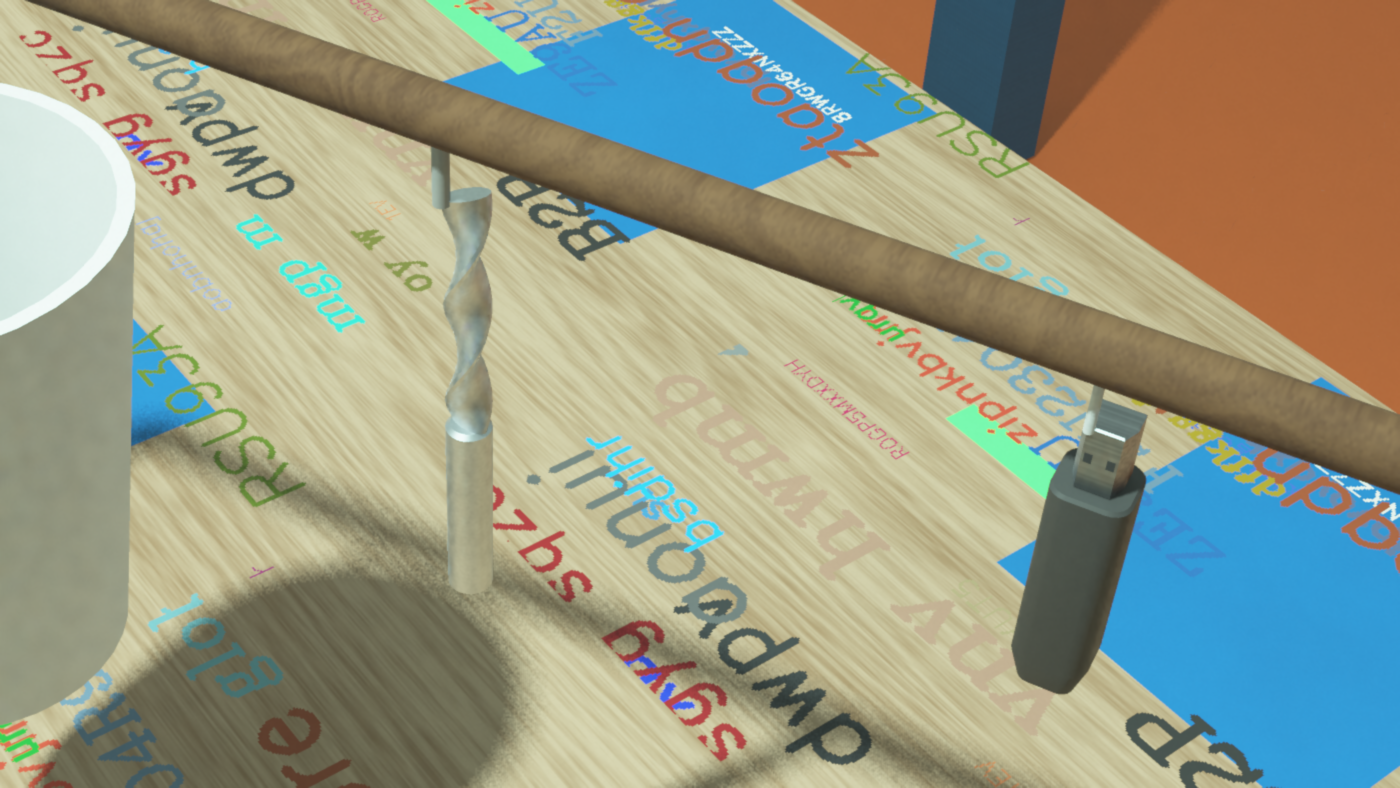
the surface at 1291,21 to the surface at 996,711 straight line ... 186.0 centimetres
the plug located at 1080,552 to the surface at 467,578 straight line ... 12.7 centimetres
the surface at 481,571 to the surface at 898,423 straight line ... 22.7 centimetres
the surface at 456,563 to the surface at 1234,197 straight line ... 169.0 centimetres
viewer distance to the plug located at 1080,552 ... 31.4 centimetres
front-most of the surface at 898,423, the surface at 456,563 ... The surface at 456,563
